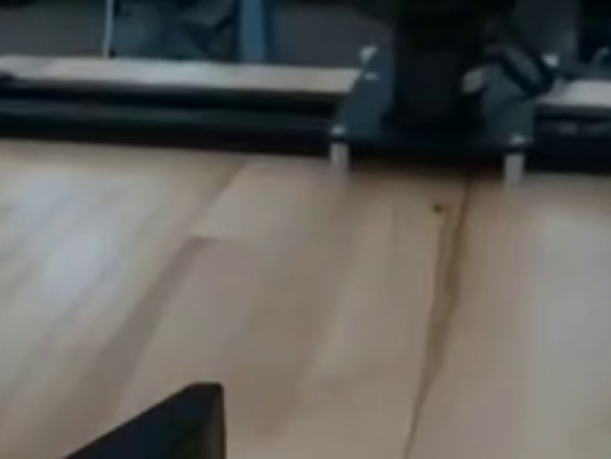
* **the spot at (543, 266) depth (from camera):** 17.3in
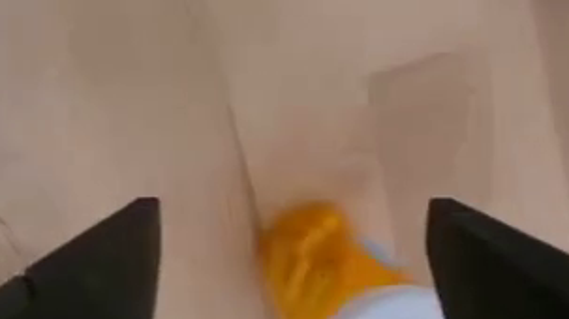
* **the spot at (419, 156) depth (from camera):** 8.8in
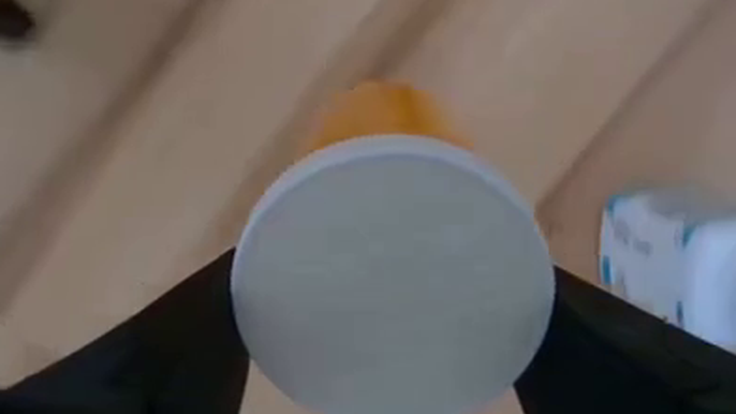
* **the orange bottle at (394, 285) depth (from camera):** 3.3in
